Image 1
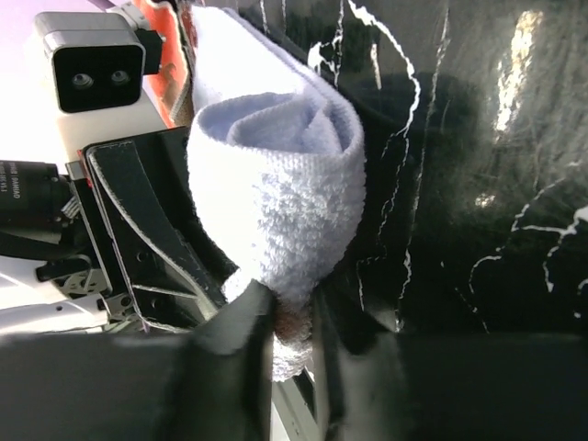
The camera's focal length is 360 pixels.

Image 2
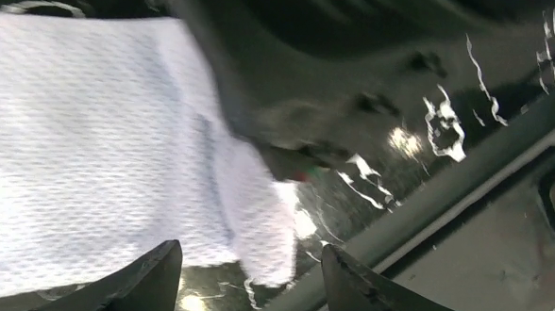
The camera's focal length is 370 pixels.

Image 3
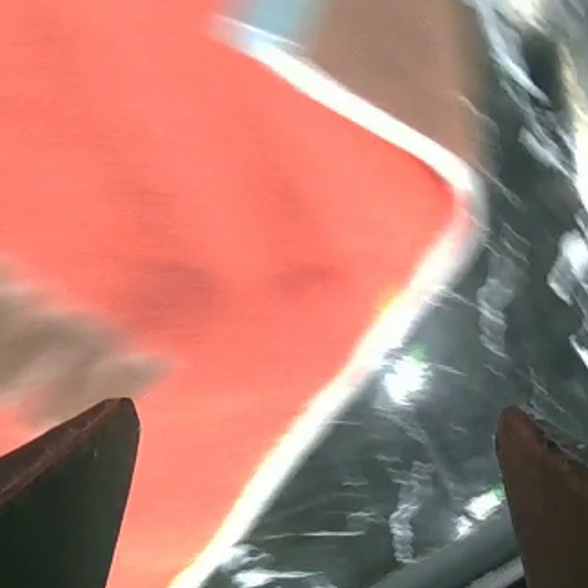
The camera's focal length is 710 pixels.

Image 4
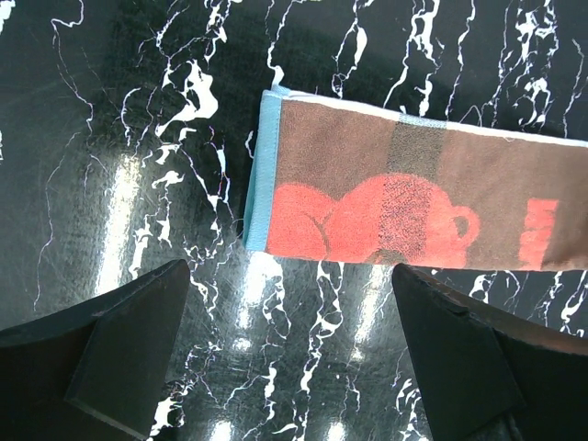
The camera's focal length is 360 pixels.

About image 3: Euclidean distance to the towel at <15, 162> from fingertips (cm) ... 12
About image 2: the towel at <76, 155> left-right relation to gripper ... left
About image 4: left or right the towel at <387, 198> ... right
